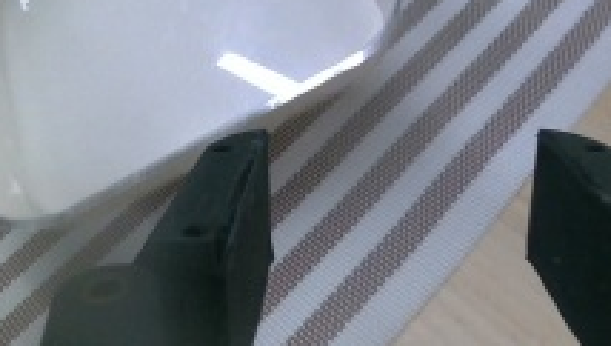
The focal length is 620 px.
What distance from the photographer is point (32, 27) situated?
10.16 inches

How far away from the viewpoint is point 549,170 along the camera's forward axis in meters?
0.093

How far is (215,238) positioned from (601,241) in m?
0.049

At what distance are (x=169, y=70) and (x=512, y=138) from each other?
0.412 ft

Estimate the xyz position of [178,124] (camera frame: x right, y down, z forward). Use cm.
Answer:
(-4.3, -1.7, 21.7)

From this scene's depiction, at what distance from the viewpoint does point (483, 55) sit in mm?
241

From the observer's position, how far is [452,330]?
18.5cm

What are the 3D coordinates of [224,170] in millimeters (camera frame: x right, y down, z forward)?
(-11, -1, 90)

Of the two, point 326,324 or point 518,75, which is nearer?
point 326,324

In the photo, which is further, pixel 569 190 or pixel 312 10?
pixel 312 10

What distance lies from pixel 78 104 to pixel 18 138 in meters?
0.025

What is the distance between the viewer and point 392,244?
0.206 m

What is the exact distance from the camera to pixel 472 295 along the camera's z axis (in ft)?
0.619

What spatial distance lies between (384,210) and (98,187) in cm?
9.6

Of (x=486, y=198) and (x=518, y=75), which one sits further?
(x=518, y=75)

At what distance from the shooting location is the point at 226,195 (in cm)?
8.2

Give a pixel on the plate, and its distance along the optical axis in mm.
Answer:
(175, 30), 235 mm

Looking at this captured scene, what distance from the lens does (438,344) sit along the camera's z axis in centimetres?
18.4
